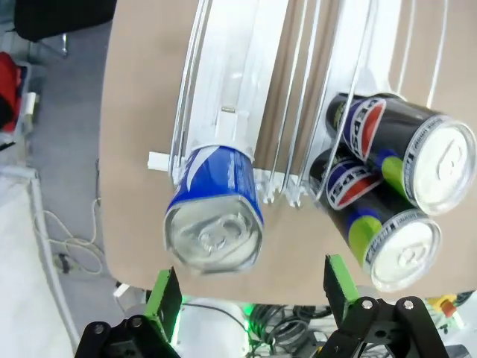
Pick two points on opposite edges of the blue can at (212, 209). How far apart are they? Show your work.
True size ≈ 4.4 cm
Edges: (167, 209), (259, 209)
Size in the image = 259 - 167 = 92 px
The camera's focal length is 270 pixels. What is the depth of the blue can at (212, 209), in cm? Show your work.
Distance from the camera = focal length * true size / size in the image = 270 * 4.4 / 92 = 12.9 cm
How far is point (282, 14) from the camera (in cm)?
20.2
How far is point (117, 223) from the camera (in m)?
0.285
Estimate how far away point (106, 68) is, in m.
0.215
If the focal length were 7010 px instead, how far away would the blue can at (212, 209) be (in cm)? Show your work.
Distance from the camera = focal length * true size / size in the image = 7010 * 4.4 / 92 = 335.3 cm
